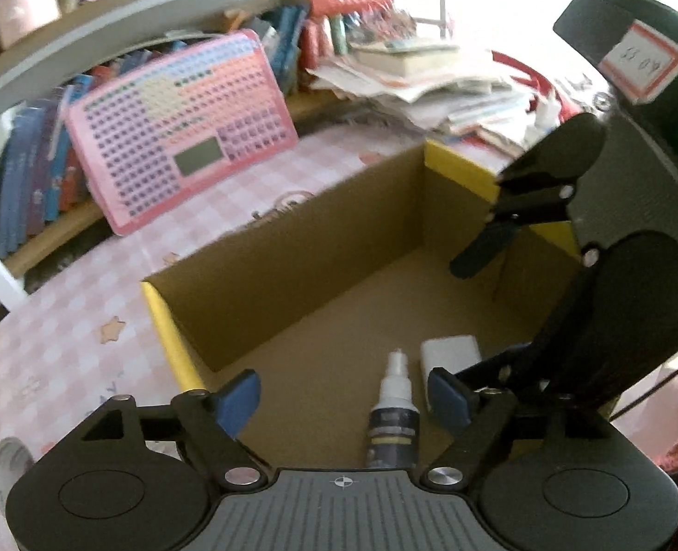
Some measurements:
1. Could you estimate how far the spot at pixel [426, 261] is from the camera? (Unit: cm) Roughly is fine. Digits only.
33
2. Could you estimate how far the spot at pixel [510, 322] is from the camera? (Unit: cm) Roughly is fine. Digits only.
27
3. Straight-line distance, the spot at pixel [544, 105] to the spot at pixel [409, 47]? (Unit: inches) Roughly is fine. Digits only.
9
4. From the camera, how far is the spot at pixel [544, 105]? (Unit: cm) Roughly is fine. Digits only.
42
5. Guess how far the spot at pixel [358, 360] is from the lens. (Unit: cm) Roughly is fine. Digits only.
27
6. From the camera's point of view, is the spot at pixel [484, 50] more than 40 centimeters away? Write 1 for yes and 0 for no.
1
